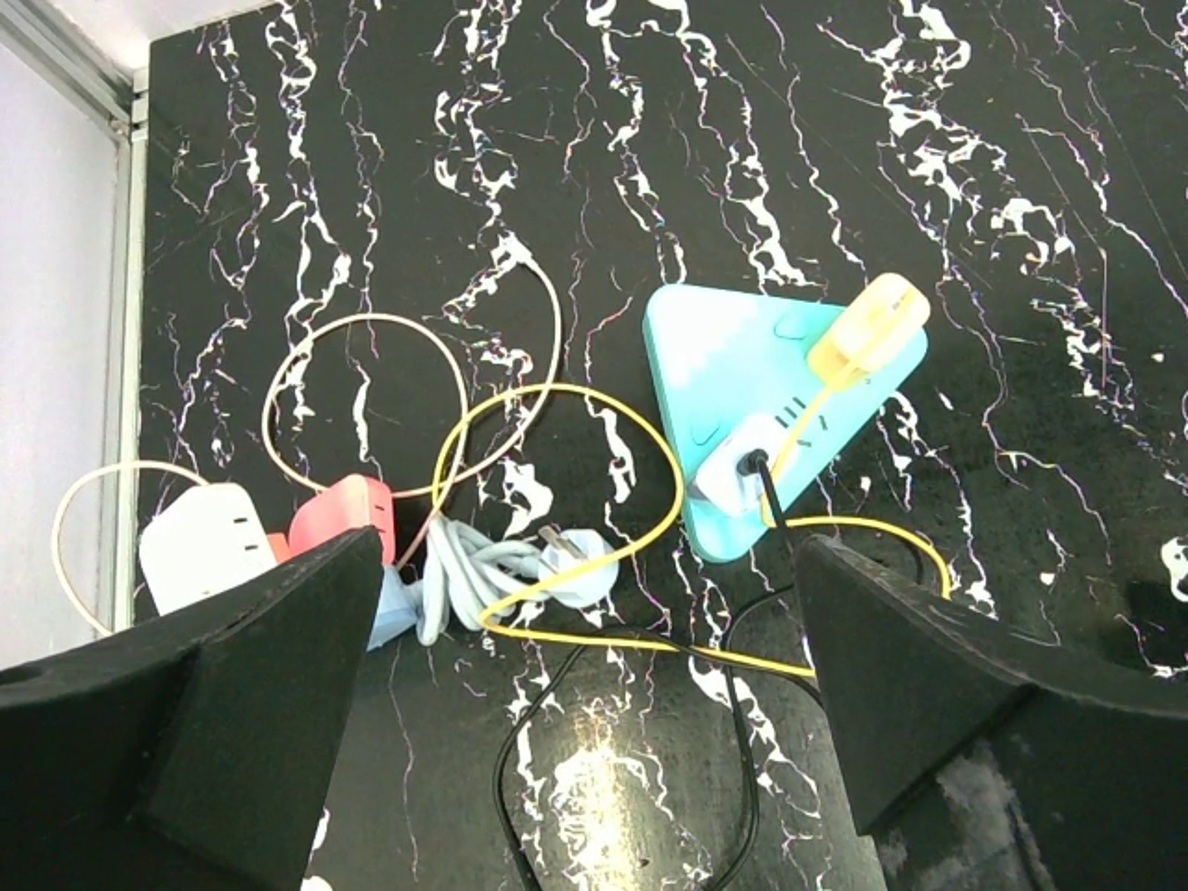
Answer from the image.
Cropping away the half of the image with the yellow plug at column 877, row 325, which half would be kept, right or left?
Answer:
left
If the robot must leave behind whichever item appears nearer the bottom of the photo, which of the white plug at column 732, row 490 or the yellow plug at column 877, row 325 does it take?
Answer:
the yellow plug
